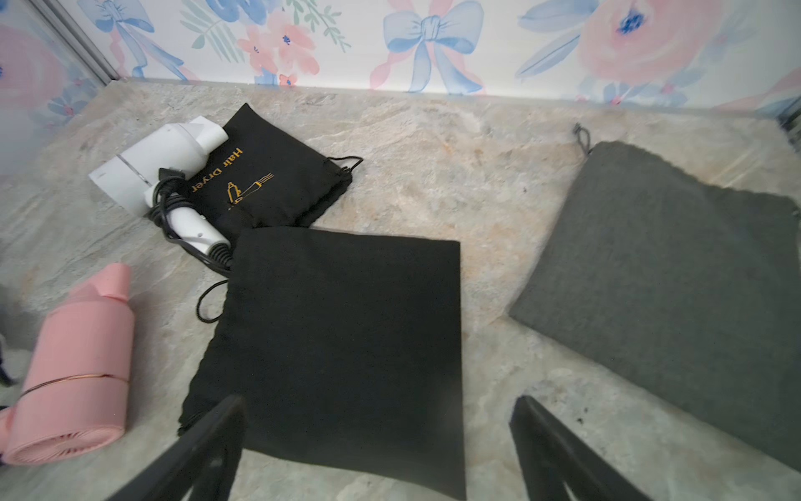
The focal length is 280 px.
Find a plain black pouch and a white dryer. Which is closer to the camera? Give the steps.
Plain black pouch: at (341, 330), depth ≈ 29.0 cm
White dryer: at (151, 165), depth ≈ 37.5 cm
Depths: 29.0 < 37.5
Closer to the camera: plain black pouch
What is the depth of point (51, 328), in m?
0.267
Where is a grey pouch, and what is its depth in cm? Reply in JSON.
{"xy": [676, 304], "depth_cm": 27.1}
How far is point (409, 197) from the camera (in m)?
0.390
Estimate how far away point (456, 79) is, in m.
0.456
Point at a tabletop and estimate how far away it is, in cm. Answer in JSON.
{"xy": [476, 181], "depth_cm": 39.4}
